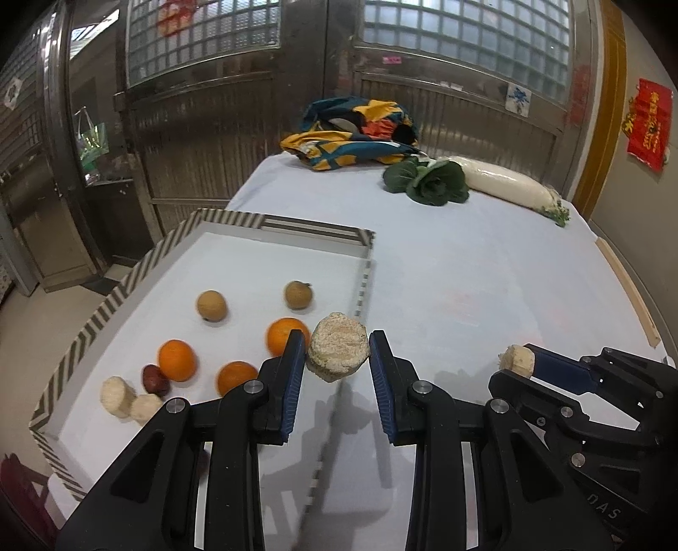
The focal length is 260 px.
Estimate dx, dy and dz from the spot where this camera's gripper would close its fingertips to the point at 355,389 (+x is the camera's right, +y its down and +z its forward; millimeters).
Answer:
(15, 48, 48)

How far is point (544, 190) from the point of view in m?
0.42

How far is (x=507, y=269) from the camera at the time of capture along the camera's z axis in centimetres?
29.3

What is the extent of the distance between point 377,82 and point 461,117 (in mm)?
242

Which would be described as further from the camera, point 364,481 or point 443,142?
point 443,142

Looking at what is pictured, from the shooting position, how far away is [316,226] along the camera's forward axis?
27.9cm

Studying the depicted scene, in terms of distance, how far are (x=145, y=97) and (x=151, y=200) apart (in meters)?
0.45

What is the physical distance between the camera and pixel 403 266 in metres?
0.28

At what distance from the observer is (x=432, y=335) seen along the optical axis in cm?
21.7

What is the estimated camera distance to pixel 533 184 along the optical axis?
1.391ft

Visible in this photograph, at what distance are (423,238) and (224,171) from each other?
2.387 ft

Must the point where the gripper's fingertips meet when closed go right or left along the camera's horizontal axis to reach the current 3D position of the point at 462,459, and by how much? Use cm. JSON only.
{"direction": "right", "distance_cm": 3.1}

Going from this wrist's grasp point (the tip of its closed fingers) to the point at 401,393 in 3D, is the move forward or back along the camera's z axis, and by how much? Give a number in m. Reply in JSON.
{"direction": "back", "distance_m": 0.052}

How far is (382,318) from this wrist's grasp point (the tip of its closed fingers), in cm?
10.8

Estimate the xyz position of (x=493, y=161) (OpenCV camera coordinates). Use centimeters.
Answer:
(46.2, -33.8, 60.9)

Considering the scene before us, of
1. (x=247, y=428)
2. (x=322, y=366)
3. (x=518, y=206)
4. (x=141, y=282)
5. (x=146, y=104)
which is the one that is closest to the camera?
(x=247, y=428)

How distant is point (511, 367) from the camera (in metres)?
0.11

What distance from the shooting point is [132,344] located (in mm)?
181

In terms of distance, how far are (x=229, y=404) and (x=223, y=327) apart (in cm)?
15.6

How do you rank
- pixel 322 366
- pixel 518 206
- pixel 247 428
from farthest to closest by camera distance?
pixel 518 206
pixel 322 366
pixel 247 428

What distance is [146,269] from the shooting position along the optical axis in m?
0.22

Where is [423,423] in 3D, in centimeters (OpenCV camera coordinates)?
(2.7, 4.4, 6.6)

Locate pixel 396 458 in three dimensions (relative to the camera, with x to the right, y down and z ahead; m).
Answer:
(0.041, 0.121, 0.139)

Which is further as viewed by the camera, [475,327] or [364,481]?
[475,327]

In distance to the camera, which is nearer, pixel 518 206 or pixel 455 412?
pixel 455 412

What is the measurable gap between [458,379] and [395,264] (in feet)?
0.48

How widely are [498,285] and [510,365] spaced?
0.19 metres
